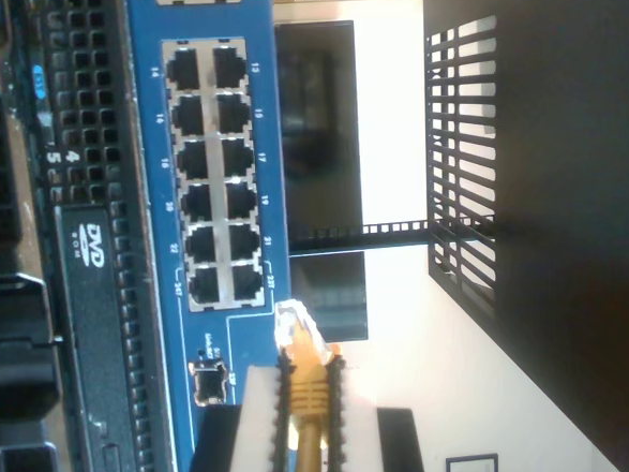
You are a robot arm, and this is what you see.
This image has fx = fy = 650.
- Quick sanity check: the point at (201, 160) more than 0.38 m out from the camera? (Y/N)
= N
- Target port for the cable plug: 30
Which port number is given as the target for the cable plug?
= The target port for the cable plug is number 30.
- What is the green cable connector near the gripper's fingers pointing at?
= The cable connector is not green; it is orange or yellow with a clear tip, and it points toward the blue panel.
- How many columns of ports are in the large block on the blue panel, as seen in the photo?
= Two columns
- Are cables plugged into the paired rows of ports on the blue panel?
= No, the paired rows of ports are all empty.
